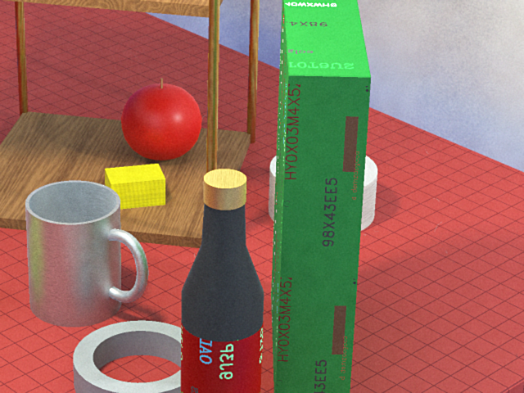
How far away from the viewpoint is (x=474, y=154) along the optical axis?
1.683m

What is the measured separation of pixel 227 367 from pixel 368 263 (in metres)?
0.354

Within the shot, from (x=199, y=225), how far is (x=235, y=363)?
0.372 meters

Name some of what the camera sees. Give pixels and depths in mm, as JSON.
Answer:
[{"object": "bottle", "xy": [222, 297], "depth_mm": 1123}, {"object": "block", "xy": [137, 185], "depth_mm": 1521}]

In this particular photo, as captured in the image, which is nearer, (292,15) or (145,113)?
(292,15)

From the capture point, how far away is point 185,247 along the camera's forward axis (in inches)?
58.56

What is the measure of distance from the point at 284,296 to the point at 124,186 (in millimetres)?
360

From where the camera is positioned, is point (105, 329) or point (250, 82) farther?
point (250, 82)

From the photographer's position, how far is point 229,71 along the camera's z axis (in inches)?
73.23

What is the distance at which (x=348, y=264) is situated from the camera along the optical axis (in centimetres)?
118.8

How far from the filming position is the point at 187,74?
1848 mm

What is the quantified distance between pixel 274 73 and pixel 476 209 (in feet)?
1.254

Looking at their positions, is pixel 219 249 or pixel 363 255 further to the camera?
pixel 363 255

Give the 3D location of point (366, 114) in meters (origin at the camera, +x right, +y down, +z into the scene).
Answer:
(0.074, -0.059, 1.131)

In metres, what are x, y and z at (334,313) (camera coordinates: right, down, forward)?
(0.055, 0.089, 1.208)

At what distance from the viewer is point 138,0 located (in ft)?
4.534

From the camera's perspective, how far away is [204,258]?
112.5cm

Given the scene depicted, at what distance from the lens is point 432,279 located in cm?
144.9
